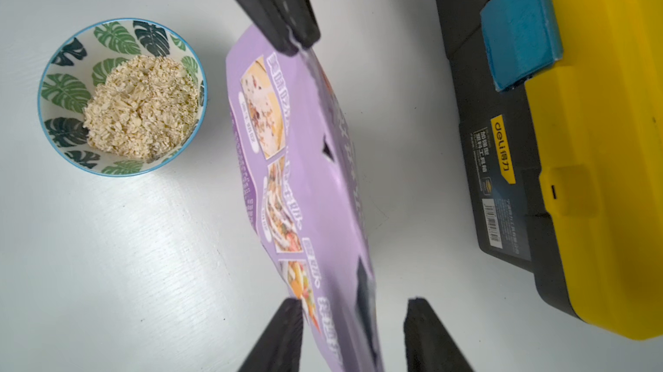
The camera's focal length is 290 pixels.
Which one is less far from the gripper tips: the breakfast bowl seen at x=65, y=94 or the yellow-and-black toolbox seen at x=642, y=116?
the yellow-and-black toolbox
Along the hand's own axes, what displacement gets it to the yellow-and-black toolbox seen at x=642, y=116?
144 mm to the right, then 35 mm up, then 76 mm forward
